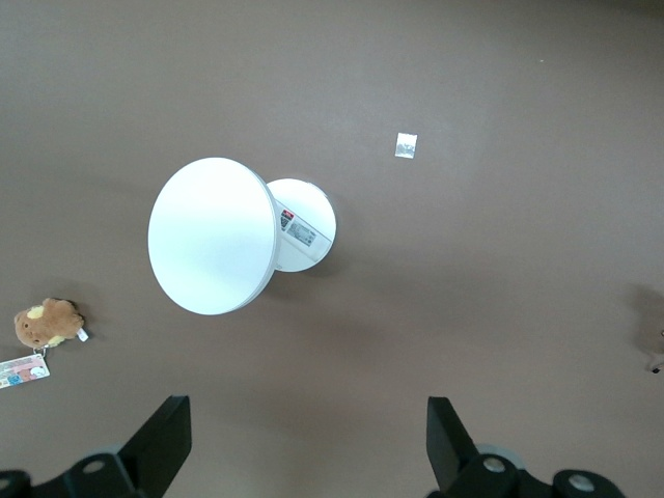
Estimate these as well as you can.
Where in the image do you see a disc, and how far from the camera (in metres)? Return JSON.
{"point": [213, 234], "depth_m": 0.289}
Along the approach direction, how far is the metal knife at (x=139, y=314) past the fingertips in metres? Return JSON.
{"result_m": null}
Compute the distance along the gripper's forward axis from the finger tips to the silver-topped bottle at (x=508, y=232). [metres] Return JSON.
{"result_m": null}
